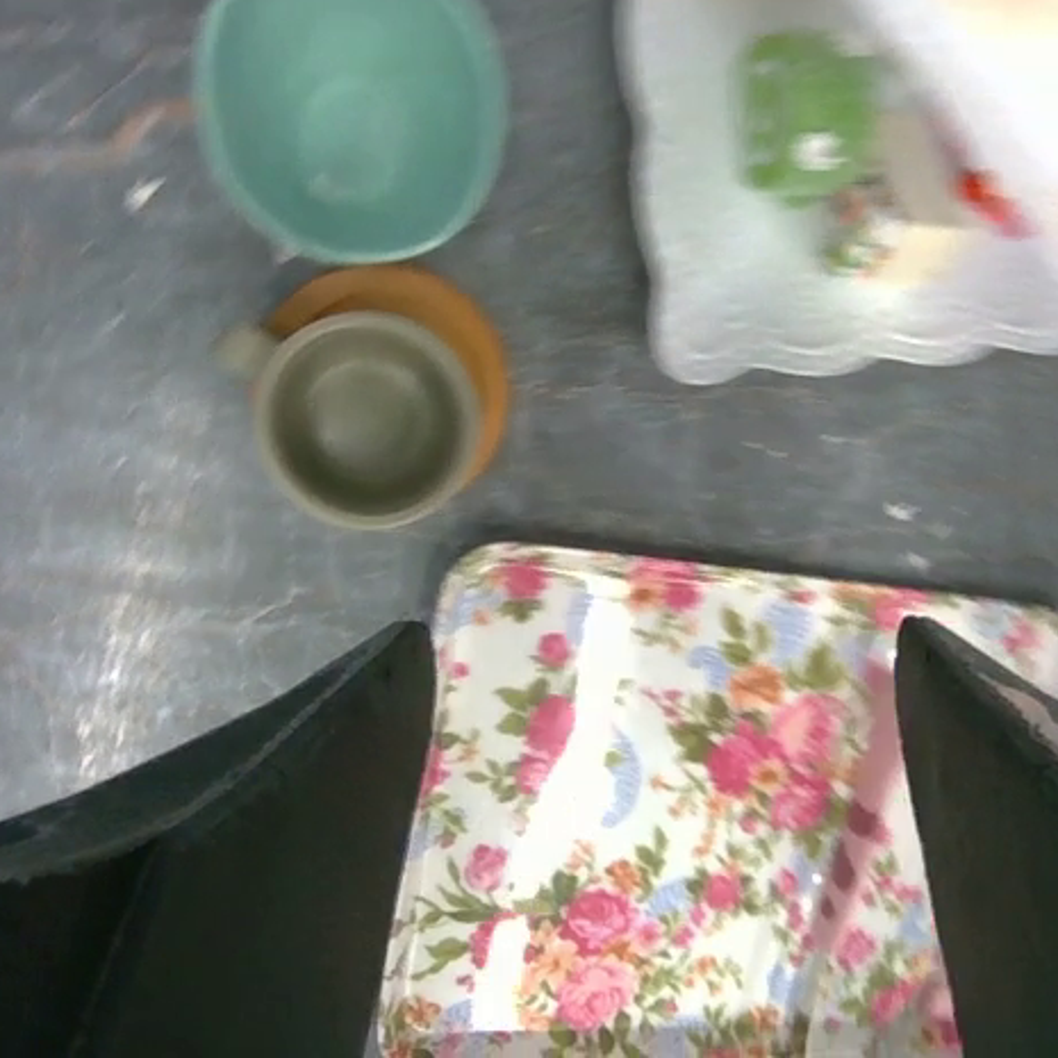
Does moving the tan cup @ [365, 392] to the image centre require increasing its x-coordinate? yes
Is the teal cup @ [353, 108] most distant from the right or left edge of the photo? right
